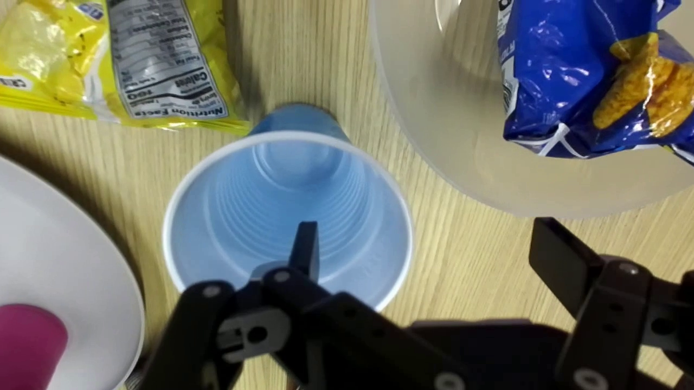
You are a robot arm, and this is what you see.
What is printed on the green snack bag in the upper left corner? The bag is yellow; it shows Nutrition Facts.
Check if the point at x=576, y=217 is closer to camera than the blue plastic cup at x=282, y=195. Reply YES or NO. YES
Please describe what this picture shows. The picture shows black gripper fingers above a wood-grain surface holding a blue plastic cup, a yellow packet, a white plate with a pink object, and a translucent round container with a blue snack bag.
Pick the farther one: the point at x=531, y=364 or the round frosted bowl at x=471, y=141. The round frosted bowl at x=471, y=141
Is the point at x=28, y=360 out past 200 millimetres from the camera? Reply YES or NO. YES
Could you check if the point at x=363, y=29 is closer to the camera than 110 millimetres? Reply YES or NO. NO
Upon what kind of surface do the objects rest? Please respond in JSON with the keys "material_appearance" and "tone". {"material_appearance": "wood grain", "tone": "light"}
